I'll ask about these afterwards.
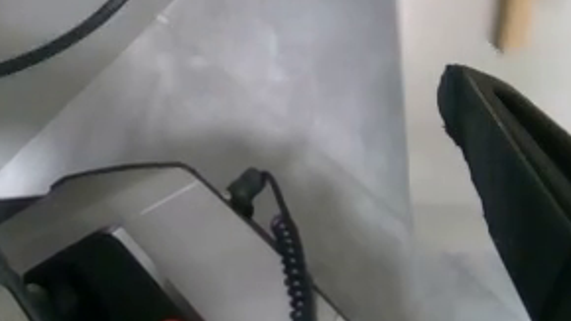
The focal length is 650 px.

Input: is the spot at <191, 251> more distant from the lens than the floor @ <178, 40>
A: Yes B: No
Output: B
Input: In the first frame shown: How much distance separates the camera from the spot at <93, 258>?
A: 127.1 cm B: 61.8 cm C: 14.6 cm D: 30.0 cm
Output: B
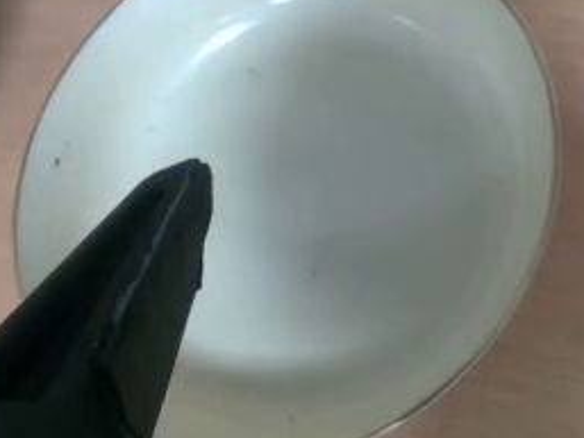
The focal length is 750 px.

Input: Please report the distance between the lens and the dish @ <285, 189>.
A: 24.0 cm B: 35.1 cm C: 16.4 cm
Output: A
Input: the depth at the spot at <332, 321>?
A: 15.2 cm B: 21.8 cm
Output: B
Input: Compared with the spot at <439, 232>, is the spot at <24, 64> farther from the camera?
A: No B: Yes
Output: B
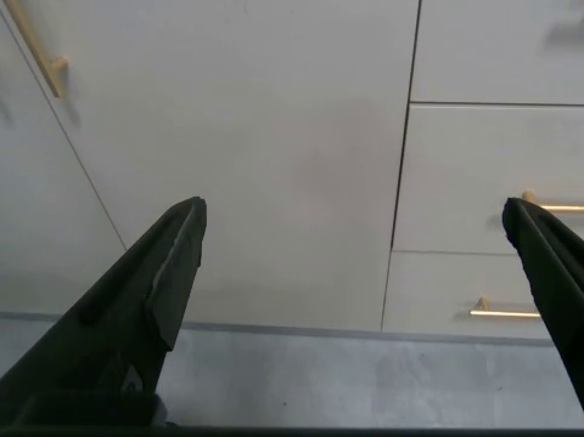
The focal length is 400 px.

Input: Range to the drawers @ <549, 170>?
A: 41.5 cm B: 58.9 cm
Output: A
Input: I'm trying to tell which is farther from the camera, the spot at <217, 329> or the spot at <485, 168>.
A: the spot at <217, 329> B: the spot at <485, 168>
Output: A
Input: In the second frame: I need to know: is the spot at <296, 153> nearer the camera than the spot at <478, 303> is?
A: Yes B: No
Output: B
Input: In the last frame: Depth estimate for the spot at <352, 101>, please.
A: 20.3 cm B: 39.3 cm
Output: B
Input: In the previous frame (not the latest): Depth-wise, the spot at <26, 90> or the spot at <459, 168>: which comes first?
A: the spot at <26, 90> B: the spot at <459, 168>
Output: B
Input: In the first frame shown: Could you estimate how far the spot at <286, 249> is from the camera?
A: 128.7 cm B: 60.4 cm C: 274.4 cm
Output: B
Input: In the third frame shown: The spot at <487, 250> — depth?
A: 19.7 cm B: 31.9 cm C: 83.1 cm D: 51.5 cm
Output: D
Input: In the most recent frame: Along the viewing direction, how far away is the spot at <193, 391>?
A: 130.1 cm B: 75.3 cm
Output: B
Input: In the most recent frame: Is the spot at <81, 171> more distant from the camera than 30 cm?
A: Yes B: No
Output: A
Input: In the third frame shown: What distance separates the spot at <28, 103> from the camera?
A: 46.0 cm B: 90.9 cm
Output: A
